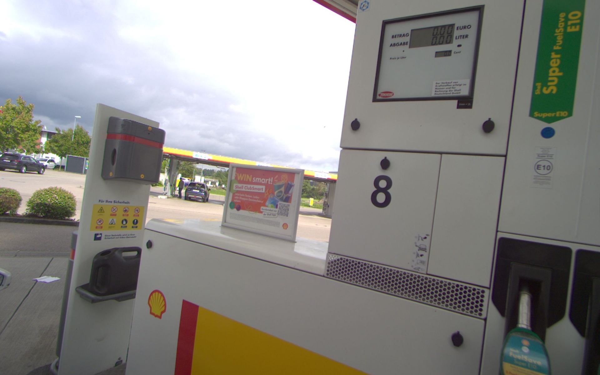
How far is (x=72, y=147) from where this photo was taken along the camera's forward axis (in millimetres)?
45416

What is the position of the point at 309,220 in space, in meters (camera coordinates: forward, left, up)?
(22.81, -0.61, -1.76)

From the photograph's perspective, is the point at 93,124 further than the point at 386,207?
No

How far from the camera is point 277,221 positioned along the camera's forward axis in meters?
18.5

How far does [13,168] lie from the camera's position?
2769 centimetres

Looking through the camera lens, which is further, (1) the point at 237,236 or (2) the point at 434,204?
(2) the point at 434,204

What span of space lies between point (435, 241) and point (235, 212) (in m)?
13.4

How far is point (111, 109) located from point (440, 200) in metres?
28.4

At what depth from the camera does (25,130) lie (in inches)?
1327

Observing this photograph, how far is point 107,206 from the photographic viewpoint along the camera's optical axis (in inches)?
573

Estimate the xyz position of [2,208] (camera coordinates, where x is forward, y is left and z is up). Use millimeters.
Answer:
(7482, 7255, -295)

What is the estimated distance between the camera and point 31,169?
29406 millimetres

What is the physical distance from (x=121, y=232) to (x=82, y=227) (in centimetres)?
95

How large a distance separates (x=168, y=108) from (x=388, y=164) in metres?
31.9

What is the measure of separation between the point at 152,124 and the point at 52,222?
765 centimetres

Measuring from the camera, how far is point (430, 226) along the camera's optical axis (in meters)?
27.5

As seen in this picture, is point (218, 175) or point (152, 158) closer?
point (218, 175)

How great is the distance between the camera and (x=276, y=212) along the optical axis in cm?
2508

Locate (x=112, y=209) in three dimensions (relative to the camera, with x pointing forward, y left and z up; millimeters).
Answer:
(13682, 8404, -589)

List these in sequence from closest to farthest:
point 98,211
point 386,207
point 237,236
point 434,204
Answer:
point 237,236 < point 98,211 < point 386,207 < point 434,204

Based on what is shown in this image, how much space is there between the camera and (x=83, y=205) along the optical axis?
13.7 metres

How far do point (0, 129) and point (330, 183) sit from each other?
3327 cm

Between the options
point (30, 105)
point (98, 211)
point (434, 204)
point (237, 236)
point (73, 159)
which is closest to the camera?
point (237, 236)
